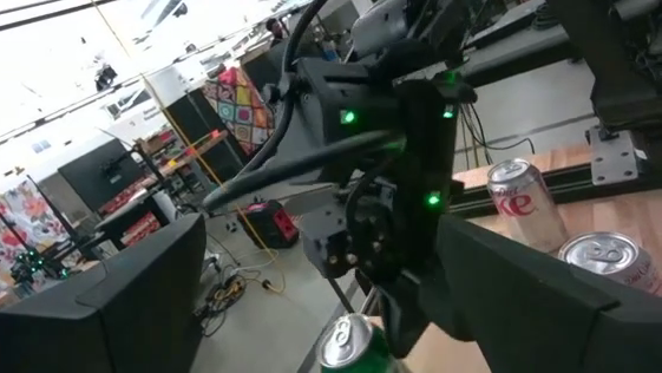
A tool is carried from the dark-labelled can at pixel <603, 253> straight over to the green Sprite can at pixel <353, 349>. Does it head left or right in the picture?
Left.
If the image were wrongly displayed as its mirror image, which way would one look from the green Sprite can at pixel <353, 349> to find the dark-labelled can at pixel <603, 253>, right or left?
Left.
